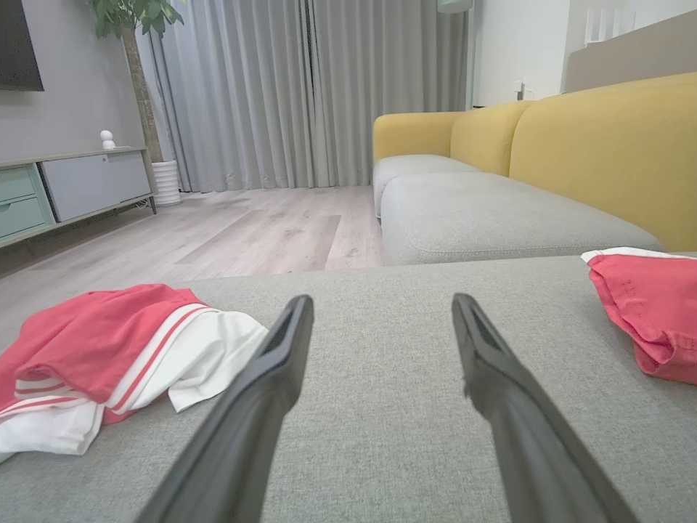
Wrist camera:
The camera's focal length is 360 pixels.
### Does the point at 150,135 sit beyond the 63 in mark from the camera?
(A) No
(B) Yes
(B) Yes

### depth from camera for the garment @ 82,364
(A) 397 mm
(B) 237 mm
(B) 237 mm

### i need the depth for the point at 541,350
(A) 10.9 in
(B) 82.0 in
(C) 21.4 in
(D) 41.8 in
(A) 10.9 in

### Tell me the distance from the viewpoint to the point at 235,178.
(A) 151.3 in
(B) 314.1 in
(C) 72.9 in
(A) 151.3 in

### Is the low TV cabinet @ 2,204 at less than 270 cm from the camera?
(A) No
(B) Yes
(B) Yes

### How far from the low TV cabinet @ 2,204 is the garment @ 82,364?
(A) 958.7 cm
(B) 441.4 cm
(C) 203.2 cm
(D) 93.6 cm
(C) 203.2 cm

